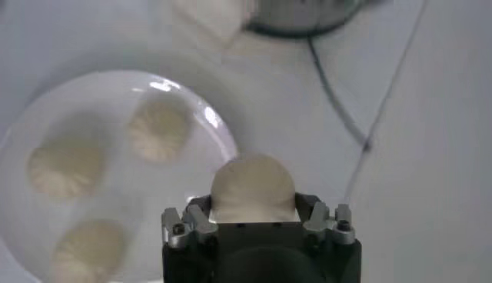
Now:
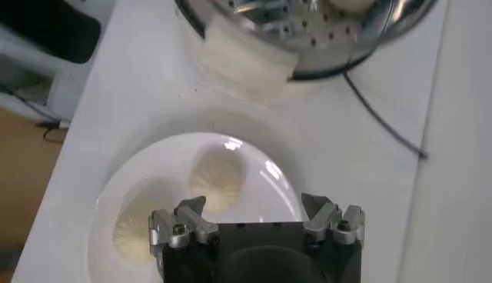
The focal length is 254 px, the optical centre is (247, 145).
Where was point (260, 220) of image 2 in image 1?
[199, 177]
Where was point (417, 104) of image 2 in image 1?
[373, 95]
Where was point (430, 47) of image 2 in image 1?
[396, 42]
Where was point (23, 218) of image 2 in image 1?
out of view
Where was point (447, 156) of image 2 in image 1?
[387, 149]
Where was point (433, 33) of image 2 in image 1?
[402, 30]
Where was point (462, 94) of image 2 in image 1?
[413, 94]
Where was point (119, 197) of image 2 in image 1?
[42, 125]
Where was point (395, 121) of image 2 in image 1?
[349, 107]
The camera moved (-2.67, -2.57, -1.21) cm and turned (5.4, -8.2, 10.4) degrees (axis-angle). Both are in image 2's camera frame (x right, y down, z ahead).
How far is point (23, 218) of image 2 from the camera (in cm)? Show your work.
Same point in image 1: out of view, so can't triangulate
Depth by eye ≈ 100.1 cm
